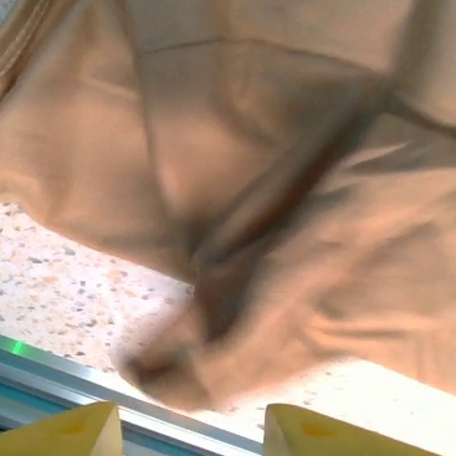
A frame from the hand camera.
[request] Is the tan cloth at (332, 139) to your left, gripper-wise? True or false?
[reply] False.
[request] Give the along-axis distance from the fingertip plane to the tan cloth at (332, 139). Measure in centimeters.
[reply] 9.7cm or so.
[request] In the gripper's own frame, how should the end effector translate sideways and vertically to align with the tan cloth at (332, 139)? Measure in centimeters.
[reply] Go 4.7cm to the right and 3.2cm up.
